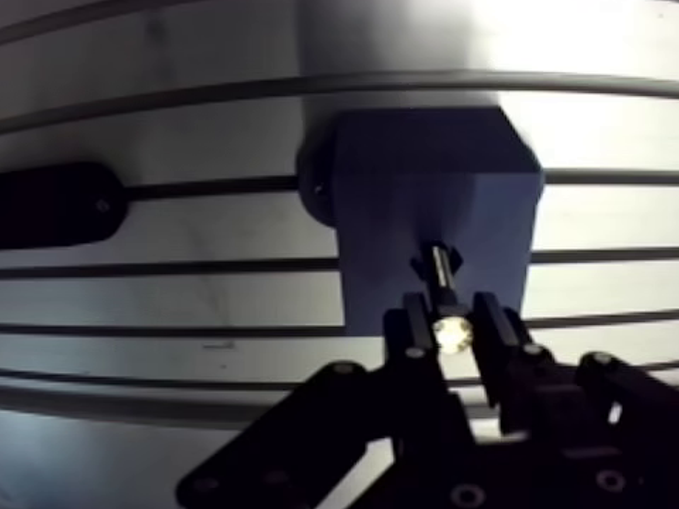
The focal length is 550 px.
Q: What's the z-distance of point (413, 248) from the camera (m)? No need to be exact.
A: The depth is 0.20 m.
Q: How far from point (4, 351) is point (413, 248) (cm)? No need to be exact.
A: Roughly 34 cm in a straight line.
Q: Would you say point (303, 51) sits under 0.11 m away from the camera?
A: No.
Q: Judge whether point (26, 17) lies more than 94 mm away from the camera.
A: Yes.
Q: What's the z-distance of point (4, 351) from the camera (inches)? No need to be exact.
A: About 14 in.
